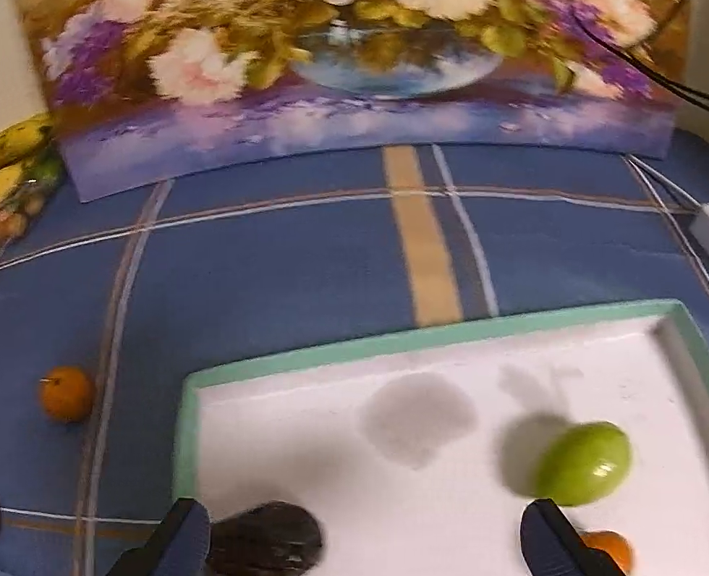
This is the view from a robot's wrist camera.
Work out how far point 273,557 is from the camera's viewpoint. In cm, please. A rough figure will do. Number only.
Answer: 15
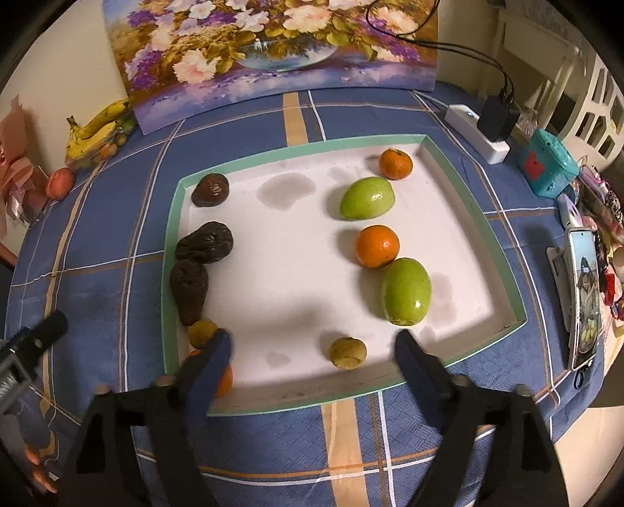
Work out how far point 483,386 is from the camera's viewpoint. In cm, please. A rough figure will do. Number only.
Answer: 15
